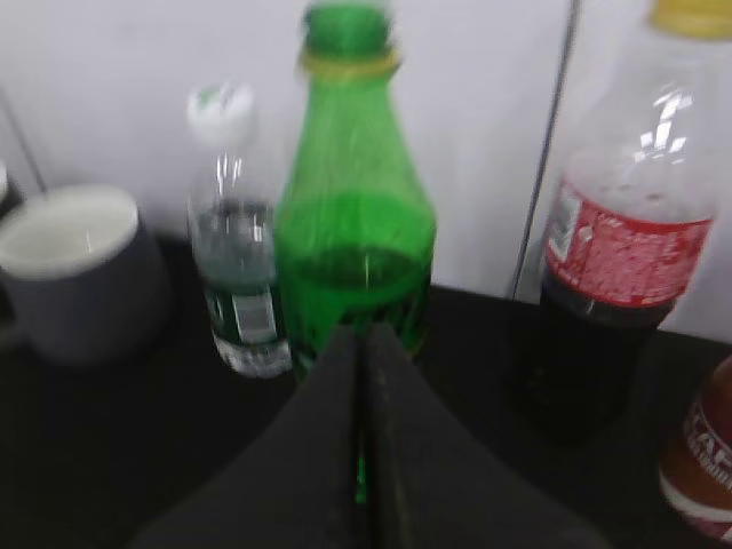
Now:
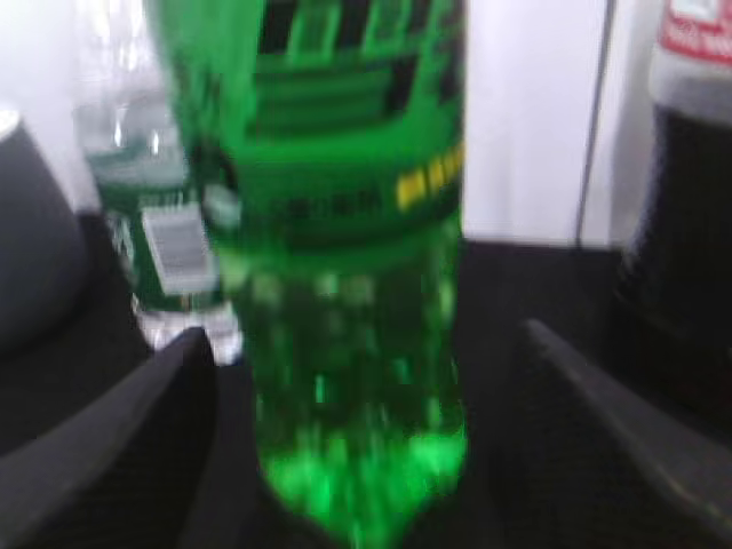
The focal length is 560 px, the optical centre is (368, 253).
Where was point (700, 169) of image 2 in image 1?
[551, 327]
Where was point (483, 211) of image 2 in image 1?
[448, 273]
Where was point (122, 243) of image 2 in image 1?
[216, 307]
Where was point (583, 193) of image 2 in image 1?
[517, 272]
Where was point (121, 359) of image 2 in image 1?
[208, 372]
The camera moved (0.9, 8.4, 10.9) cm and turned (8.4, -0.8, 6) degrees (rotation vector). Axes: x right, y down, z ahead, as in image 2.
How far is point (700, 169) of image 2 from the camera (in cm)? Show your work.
Match in image 1: (551, 327)
Lens distortion: small
With the camera's turn undone = (551, 327) rotated by (-8.4, 0.8, -6) degrees = (576, 392)
Shift in y = 392 − 169 = 223 px
Pixels from centre = 392 − 253 = 139 px
Depth = (focal length × move down − pixels from centre × move ahead) / shift = (560 × 8.4 − 139 × 10.9) / 223 = (4704 − 1515.1) / 223 = 3188.9 / 223 = 14.3 cm
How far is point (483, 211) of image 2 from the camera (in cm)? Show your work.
Match in image 1: (448, 273)
Lens distortion: small
With the camera's turn undone = (448, 273) rotated by (-8.4, 0.8, -6) degrees = (463, 347)
Shift in y = 347 − 211 = 136 px
Pixels from centre = 347 − 253 = 94 px
Depth = (focal length × move down − pixels from centre × move ahead) / shift = (560 × 8.4 − 94 × 10.9) / 136 = (4704 − 1024.6) / 136 = 3679.4 / 136 = 27.1 cm
